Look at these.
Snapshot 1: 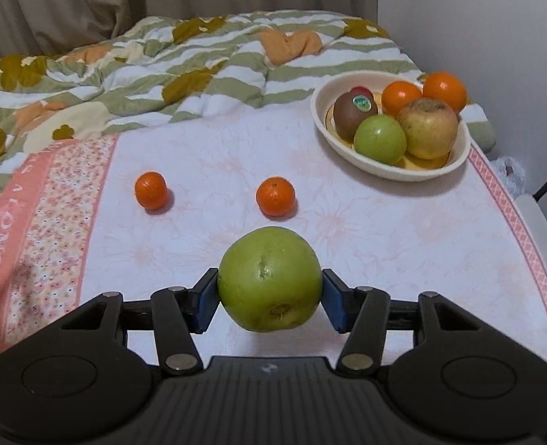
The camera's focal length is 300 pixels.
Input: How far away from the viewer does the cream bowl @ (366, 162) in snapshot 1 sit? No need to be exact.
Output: 274 mm
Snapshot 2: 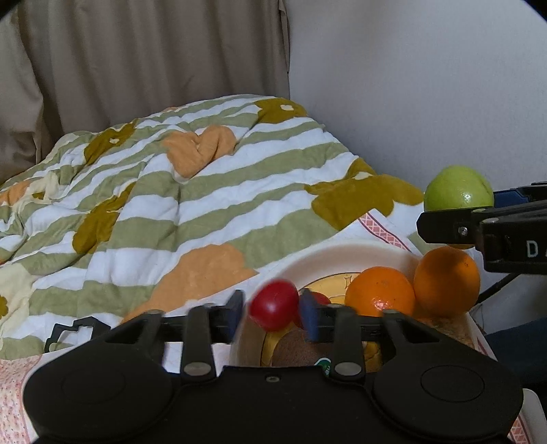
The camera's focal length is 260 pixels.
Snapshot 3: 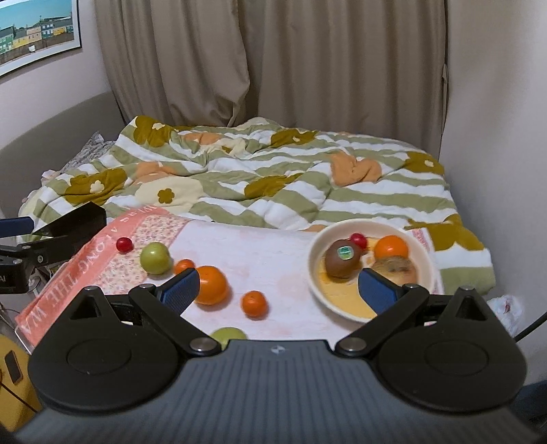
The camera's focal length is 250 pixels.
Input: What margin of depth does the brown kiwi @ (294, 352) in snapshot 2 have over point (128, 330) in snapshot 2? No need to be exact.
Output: 70 mm
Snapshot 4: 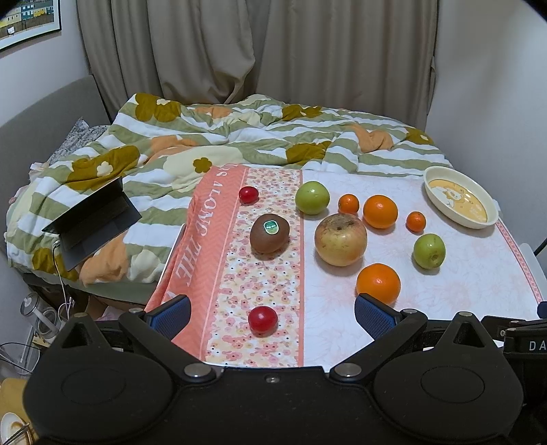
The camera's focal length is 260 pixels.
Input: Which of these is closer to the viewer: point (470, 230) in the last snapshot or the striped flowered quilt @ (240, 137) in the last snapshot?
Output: point (470, 230) in the last snapshot
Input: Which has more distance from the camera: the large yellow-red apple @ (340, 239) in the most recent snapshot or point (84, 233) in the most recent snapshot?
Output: point (84, 233) in the most recent snapshot
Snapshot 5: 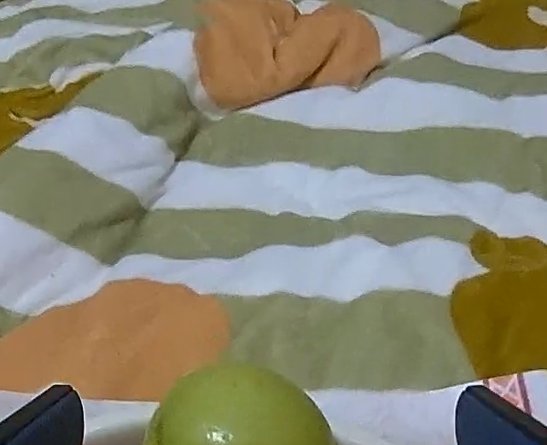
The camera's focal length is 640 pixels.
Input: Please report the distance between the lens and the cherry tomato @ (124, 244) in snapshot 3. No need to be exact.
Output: 433 mm
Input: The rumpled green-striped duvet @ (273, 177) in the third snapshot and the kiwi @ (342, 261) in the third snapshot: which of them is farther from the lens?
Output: the rumpled green-striped duvet
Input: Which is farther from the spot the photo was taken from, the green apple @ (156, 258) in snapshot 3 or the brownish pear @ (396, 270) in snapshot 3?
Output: the green apple
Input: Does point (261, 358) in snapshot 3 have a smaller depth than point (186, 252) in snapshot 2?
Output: yep
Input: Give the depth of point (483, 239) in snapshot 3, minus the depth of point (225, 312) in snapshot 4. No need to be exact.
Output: 443 mm
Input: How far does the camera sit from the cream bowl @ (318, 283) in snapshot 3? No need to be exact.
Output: 357 mm
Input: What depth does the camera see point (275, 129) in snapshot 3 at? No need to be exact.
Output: 1328 mm
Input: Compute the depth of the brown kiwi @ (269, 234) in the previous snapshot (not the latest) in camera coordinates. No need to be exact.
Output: 344 mm
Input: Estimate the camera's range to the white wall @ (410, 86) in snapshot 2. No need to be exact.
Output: 542 mm
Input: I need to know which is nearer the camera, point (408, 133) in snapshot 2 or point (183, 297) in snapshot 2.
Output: point (183, 297) in snapshot 2
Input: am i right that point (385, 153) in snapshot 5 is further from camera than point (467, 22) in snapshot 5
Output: nope
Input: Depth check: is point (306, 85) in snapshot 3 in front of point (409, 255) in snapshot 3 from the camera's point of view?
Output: nope
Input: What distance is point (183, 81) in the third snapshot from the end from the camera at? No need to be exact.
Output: 1322 mm
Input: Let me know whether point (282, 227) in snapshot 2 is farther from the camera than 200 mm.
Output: yep
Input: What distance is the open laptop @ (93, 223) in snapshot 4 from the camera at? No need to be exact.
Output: 687 mm
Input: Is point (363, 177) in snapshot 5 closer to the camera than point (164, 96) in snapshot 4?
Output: yep
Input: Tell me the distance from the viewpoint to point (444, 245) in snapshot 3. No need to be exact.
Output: 516 mm
